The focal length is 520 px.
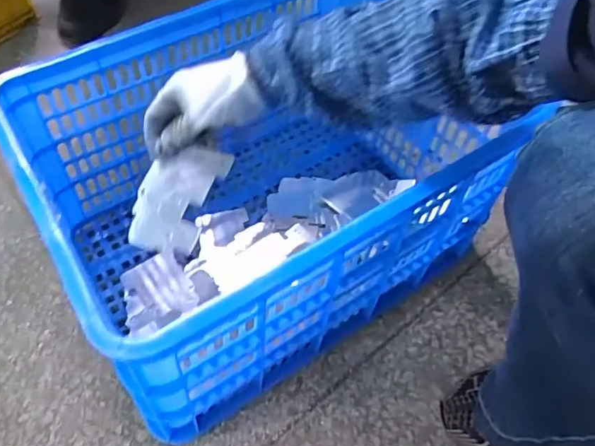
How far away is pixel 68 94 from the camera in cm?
54.4

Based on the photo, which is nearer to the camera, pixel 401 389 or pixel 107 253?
pixel 401 389

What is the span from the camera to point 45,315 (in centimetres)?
62.1

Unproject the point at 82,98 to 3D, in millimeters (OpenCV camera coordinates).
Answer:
(-243, -140, 556)

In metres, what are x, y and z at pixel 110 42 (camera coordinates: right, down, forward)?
(-0.202, -0.195, 0.531)

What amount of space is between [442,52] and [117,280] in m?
0.465

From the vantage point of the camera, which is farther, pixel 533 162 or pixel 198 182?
pixel 198 182

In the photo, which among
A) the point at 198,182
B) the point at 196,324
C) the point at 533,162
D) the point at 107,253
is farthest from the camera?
the point at 107,253

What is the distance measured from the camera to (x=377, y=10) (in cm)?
42.8

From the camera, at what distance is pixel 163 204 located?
0.465 m

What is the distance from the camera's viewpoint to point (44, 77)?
20.06 inches

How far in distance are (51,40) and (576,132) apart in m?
0.961

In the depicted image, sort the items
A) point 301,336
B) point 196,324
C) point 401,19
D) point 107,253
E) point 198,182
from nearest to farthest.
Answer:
point 196,324, point 401,19, point 198,182, point 301,336, point 107,253

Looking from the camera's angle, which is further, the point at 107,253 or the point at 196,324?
the point at 107,253

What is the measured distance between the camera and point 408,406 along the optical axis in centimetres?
60.1

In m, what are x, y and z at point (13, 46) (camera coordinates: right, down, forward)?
(-0.526, -0.327, 0.895)

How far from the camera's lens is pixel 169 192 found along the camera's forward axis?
47.0cm

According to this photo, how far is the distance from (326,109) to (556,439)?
14.23 inches

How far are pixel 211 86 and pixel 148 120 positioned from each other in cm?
6.9

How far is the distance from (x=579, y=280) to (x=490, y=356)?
0.390 meters

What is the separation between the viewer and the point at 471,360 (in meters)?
0.635

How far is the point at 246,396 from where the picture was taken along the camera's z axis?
58.6 cm

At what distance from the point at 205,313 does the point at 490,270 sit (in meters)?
0.462
